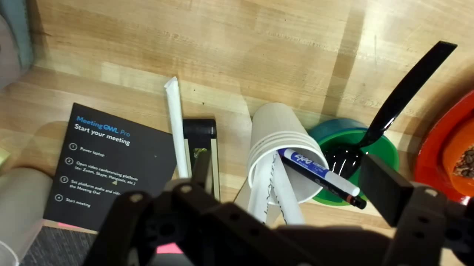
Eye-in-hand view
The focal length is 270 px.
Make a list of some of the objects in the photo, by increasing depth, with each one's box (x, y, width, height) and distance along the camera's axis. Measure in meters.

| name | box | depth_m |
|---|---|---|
| black pen | [281, 157, 86, 52] | 0.232 |
| white paper cup | [247, 103, 81, 100] | 0.279 |
| green bowl | [313, 129, 87, 77] | 0.341 |
| black plastic spoon | [324, 41, 133, 138] | 0.344 |
| black instruction card | [44, 103, 132, 128] | 0.361 |
| white paper cup | [0, 168, 52, 98] | 0.363 |
| red plate | [414, 91, 60, 114] | 0.382 |

